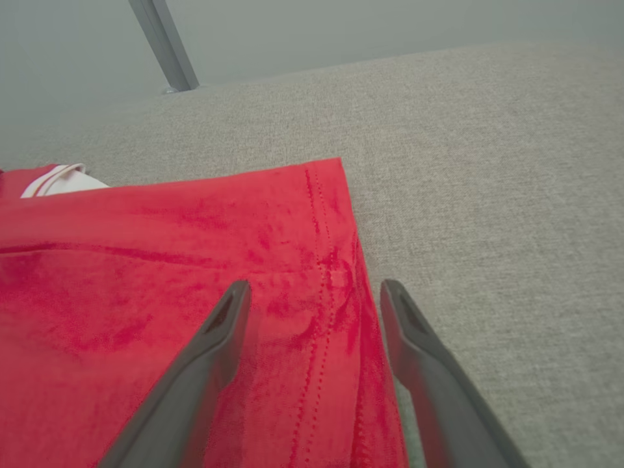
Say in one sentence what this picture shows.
Two dark gripper fingers are positioned over the edge of a piece of red fabric spread on a grey surface.
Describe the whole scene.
A red cloth with visible stitching lies on a grey, textured surface, with a bit of white-and-red material at its far left. Two dark gripper fingers reach in from the bottom, near the cloth's right edge. A plain grey-green background with a narrow grey upright strip is visible at the top.
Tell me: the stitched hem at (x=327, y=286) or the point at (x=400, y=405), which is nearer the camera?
The point at (x=400, y=405)
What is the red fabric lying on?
The red fabric is lying on a grey, textured surface.
